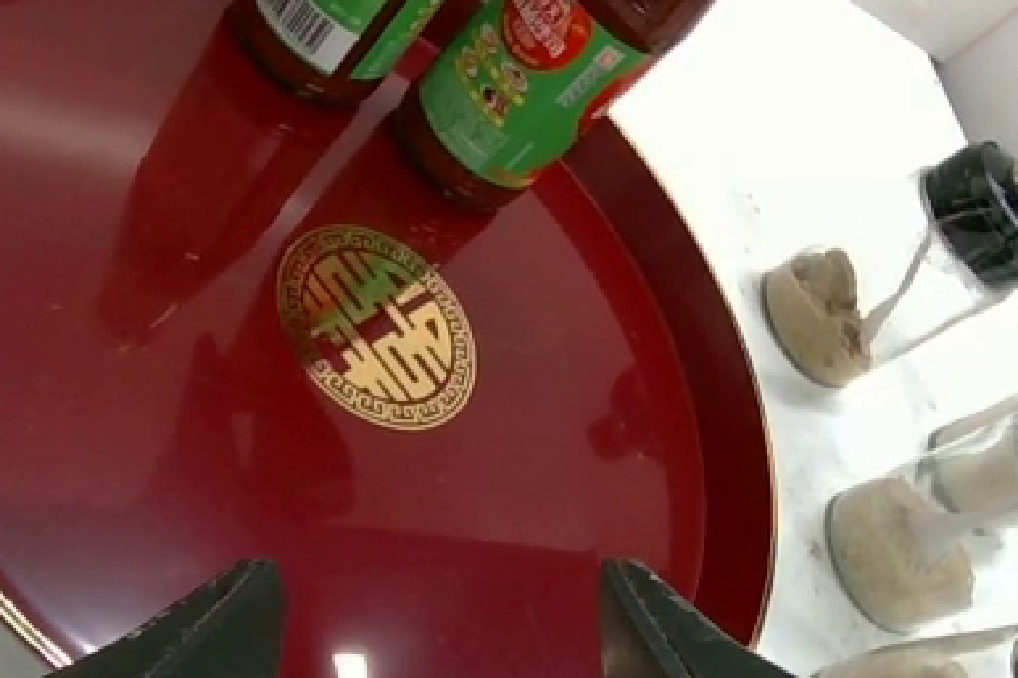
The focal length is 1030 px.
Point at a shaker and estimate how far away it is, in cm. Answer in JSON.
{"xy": [847, 307], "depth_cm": 43.8}
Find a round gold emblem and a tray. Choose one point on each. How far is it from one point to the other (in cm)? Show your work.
Round gold emblem: at (378, 333), depth ≈ 31.0 cm
Tray: at (162, 323), depth ≈ 26.4 cm
Difference across the image ≈ 5.2 cm
Depth difference = 31.0 - 26.4 = 4.6 cm
Total distance = sqrt(difference across the image^2 + depth difference^2) = sqrt(5.2^2 + 4.6^2) = 6.9 cm
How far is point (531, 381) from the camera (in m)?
0.343
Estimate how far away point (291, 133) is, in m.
0.321
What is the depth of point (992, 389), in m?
0.594
